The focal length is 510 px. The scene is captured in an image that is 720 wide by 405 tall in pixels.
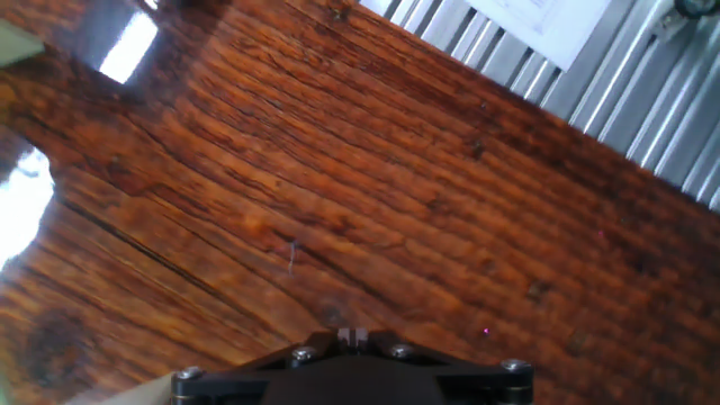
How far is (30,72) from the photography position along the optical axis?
0.543 meters

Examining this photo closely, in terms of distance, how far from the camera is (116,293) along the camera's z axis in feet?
1.813

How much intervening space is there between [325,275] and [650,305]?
381 mm

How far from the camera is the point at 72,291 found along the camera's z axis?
549mm

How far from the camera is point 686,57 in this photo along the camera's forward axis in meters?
0.601

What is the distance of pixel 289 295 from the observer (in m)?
0.567

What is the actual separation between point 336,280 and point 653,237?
0.372 m

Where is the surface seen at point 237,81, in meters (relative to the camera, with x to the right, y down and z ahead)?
(-0.138, -0.128, 0.560)

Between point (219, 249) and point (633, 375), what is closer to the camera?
point (219, 249)

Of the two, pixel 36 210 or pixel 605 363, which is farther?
pixel 605 363

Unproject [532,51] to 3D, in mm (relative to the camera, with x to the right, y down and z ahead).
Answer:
(194, -169, 586)

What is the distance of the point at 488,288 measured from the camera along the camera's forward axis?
0.584 m

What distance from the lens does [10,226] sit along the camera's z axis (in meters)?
0.543

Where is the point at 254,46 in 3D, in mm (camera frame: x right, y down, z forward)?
(-120, -166, 561)

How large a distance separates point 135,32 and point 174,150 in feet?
0.437

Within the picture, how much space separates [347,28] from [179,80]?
192 millimetres

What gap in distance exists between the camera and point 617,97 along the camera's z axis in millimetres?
595

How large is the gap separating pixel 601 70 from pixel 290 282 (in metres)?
0.433

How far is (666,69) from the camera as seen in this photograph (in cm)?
59.9

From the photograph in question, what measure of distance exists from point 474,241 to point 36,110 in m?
0.498

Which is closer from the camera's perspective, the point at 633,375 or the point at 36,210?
the point at 36,210
